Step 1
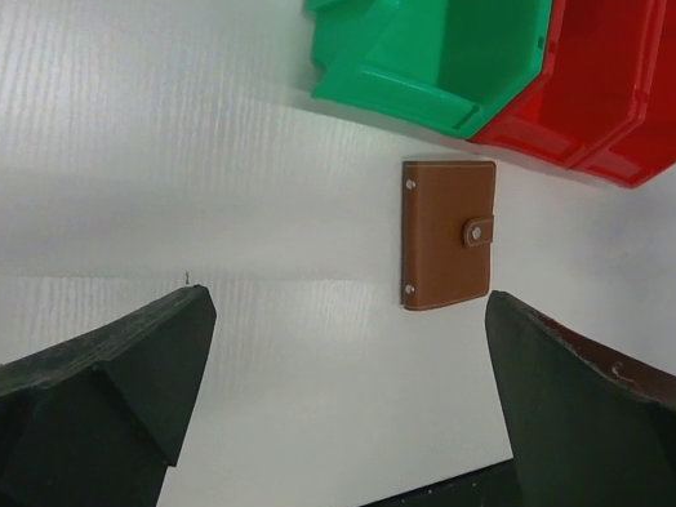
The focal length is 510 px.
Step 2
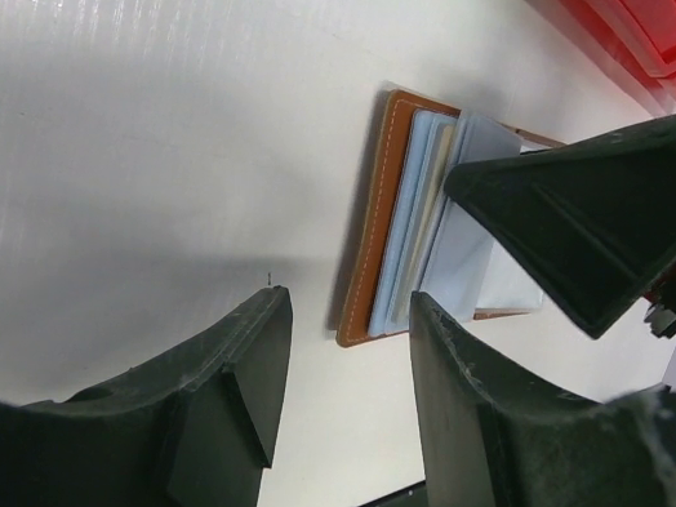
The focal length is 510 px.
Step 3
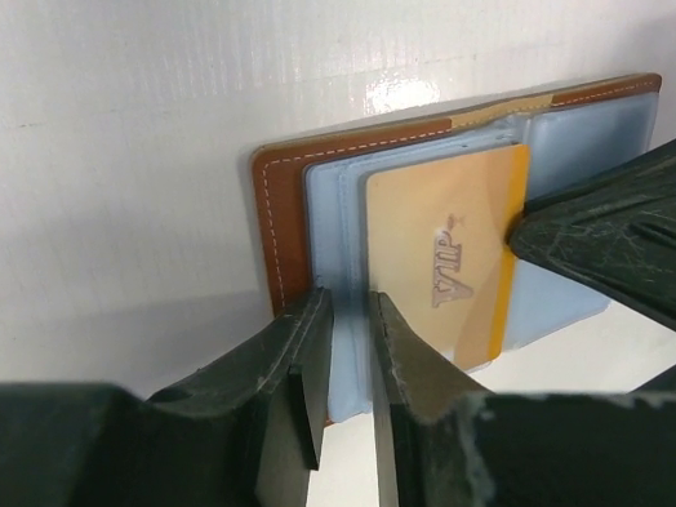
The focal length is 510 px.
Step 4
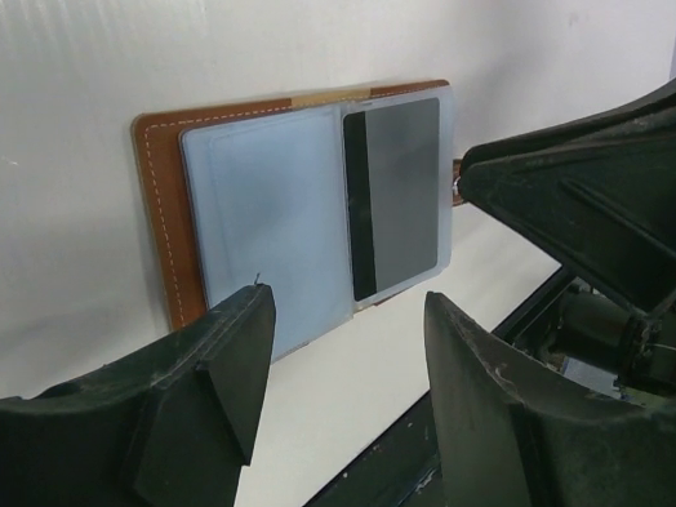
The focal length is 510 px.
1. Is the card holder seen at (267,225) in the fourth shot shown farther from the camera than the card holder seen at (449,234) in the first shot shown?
no
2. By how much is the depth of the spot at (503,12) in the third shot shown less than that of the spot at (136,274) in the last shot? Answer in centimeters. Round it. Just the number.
2
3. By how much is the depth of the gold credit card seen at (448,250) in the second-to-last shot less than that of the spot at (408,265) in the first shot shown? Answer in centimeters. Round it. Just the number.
19
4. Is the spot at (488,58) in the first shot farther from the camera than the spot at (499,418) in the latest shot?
yes
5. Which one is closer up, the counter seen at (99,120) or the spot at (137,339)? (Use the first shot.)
spot at (137,339)
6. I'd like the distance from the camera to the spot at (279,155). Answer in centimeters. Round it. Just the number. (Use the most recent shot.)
18
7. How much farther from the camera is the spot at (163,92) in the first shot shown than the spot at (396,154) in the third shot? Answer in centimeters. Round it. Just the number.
11
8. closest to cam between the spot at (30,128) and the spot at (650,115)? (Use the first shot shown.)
spot at (30,128)
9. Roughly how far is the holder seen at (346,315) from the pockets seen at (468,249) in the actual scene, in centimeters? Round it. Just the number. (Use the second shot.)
7
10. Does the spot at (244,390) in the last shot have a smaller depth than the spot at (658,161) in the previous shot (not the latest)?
yes
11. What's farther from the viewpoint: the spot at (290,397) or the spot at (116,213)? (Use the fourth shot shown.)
spot at (290,397)
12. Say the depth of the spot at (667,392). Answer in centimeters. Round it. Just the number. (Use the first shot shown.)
7
